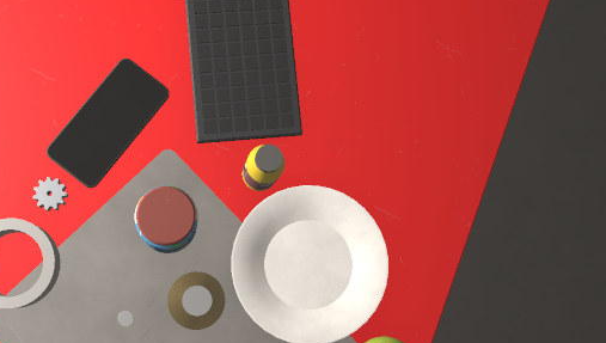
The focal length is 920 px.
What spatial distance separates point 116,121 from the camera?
3.648 feet

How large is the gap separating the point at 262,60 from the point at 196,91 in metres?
0.090

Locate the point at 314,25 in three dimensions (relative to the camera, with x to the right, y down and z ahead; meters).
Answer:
(0.015, -0.186, 1.168)

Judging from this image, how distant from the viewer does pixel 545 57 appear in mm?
2024

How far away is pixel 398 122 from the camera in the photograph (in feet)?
3.821

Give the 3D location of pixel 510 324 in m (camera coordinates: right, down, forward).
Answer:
(0.428, 0.315, 1.934)

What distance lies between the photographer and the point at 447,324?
75.49 inches

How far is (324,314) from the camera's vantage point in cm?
111.1

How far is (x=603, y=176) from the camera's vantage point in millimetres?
2003

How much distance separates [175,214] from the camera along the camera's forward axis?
98.0 cm

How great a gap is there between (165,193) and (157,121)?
171mm

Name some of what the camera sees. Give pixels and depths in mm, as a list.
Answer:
- bottle (196, 300): 921 mm
- keyboard (237, 4): 1145 mm

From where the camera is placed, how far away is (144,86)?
3.680ft
